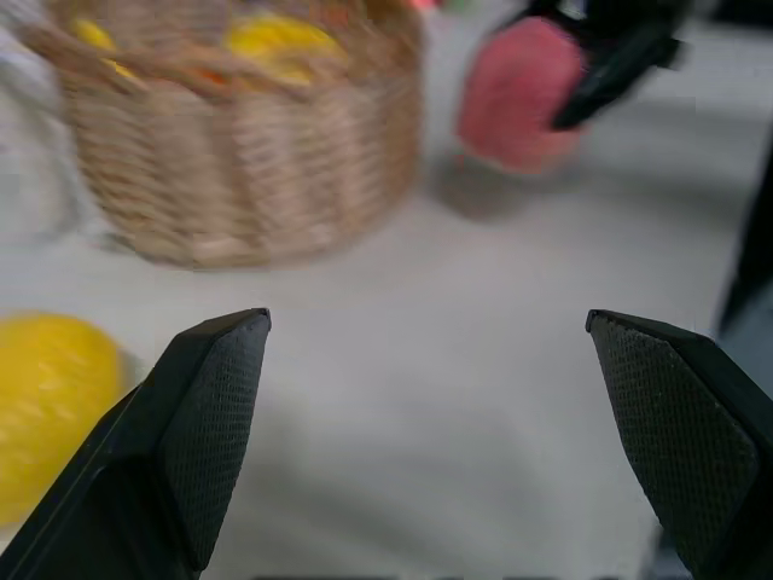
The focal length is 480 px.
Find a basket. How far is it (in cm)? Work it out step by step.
Pixel: (242, 180)
Opposite edges: (71, 134), (419, 134)
Size in pixels = 419 − 71 = 348 px
True size ≈ 16.7 cm
Distance from the camera = focal length × true size ÷ size in pixels = 480 × 16.7 ÷ 348 = 23.0 cm
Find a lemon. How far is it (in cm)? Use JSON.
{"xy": [50, 399], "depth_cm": 14.1}
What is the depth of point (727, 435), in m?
0.061
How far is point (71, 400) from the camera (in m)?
0.144
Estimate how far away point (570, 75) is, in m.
0.198
